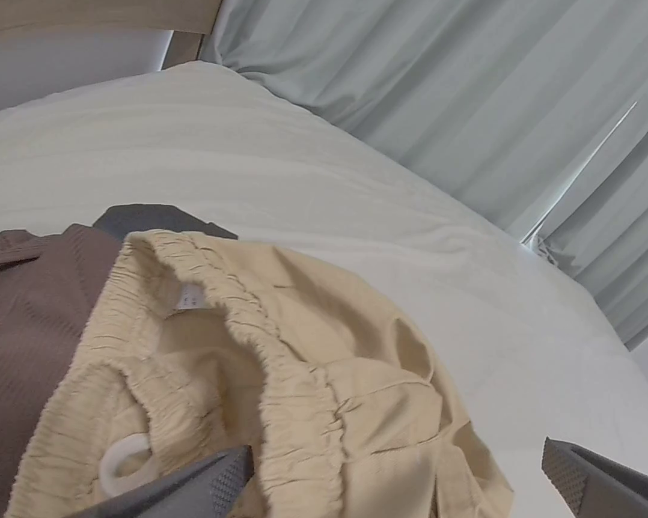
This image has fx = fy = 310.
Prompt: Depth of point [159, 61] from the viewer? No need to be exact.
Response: roughly 87 centimetres

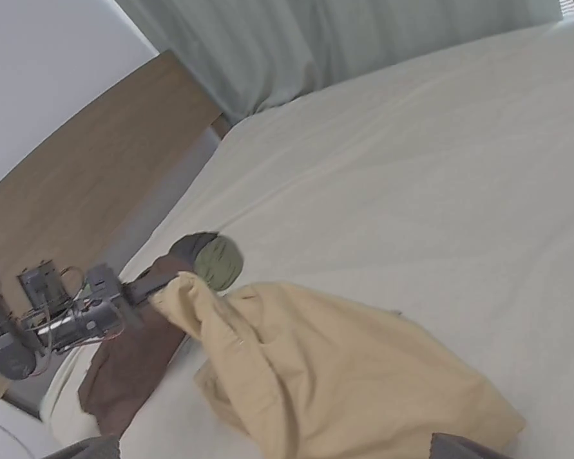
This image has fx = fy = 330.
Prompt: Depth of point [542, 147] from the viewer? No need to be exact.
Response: roughly 48 centimetres

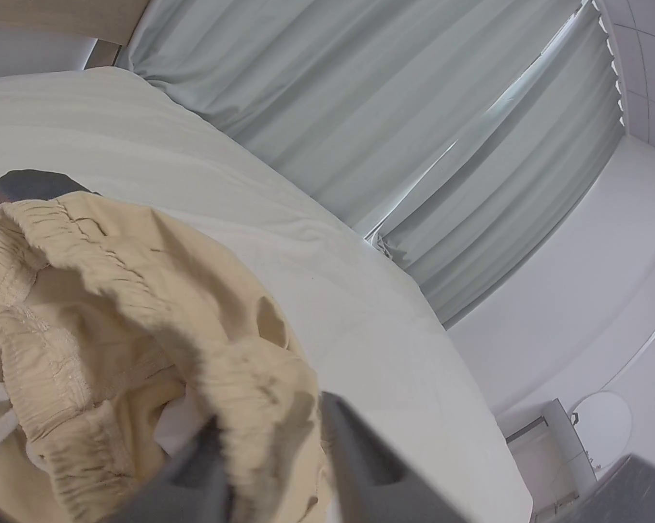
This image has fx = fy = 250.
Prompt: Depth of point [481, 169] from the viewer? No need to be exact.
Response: roughly 126 centimetres

